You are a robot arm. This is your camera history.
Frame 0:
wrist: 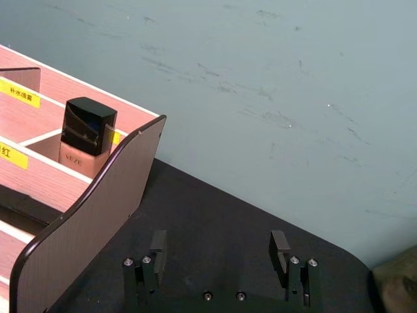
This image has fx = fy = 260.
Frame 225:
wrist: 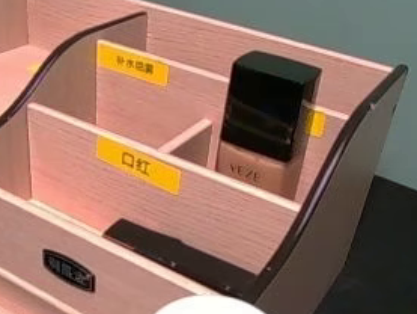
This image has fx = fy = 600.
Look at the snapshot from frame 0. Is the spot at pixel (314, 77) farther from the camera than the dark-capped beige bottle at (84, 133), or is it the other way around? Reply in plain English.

My answer is the spot at pixel (314, 77).

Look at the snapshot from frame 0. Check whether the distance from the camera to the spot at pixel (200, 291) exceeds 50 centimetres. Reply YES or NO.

NO

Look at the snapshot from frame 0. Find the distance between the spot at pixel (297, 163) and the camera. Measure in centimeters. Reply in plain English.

It's about 43.2 centimetres away.

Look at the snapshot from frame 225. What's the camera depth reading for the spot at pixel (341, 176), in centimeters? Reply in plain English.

The camera is 27.1 centimetres from the spot at pixel (341, 176).

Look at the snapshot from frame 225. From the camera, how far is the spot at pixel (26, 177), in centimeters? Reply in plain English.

Approximately 33.3 centimetres.

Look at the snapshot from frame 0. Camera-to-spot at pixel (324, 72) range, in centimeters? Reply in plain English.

It's 37.1 centimetres away.

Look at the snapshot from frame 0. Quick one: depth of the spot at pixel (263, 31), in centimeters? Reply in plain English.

Somewhere near 37.3 centimetres.

